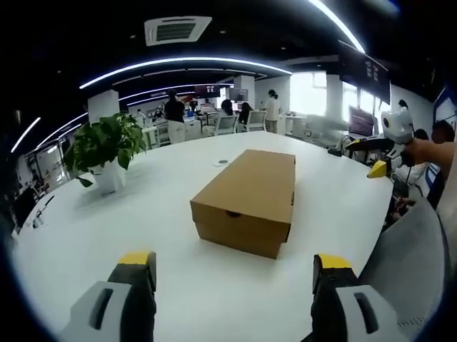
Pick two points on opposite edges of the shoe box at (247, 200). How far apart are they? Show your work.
Real span ≈ 15.2 cm
Edges: (199, 192), (292, 208)
Span in pixels = √((292 − 199)² + (208 − 192)²) = 94 px
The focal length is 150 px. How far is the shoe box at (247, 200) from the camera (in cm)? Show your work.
Distance = focal length × real span / span in pixels = 150 × 15.2 / 94 = 24.3 cm
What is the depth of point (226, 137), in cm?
107.3
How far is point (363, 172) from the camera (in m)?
0.540
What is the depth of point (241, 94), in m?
3.339
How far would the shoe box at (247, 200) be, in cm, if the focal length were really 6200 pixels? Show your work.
Distance = focal length × real span / span in pixels = 6200 × 15.2 / 94 = 1002.6 cm
